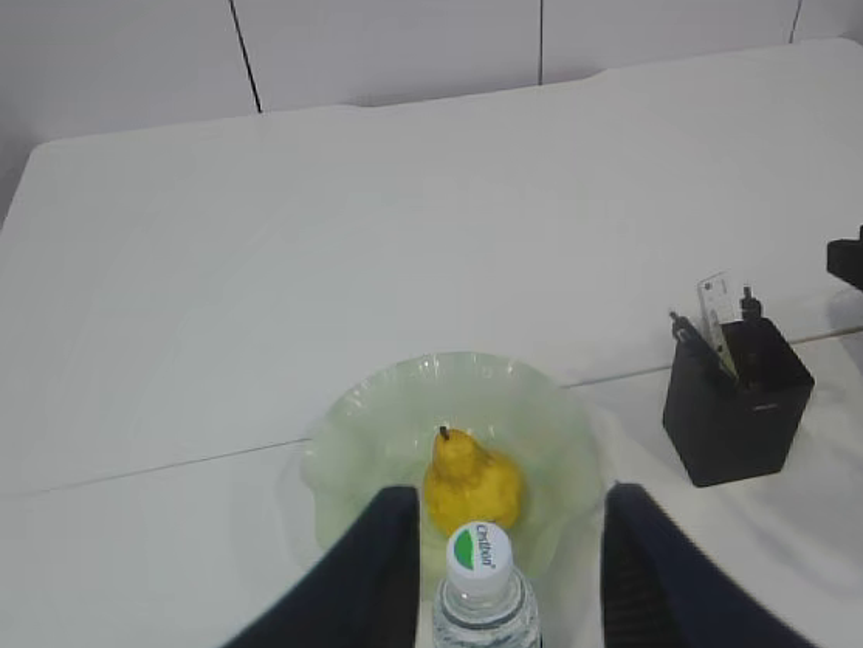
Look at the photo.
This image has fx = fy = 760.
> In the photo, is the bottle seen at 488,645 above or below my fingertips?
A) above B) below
B
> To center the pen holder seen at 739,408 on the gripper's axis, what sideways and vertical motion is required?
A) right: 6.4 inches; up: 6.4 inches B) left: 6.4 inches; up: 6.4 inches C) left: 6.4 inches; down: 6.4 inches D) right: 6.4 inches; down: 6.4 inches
D
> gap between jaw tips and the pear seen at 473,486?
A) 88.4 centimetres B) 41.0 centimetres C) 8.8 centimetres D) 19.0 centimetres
B
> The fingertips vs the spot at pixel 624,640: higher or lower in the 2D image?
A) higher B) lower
A
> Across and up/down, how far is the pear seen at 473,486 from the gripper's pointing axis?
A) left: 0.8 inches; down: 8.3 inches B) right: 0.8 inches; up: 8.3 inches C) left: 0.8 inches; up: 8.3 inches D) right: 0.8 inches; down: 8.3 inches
A
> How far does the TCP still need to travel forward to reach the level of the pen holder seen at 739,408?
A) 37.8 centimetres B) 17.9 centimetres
A
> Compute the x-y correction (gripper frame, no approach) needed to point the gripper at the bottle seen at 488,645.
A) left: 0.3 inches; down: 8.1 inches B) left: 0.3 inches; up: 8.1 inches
A
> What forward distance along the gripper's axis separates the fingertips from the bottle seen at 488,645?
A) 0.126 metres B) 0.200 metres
B
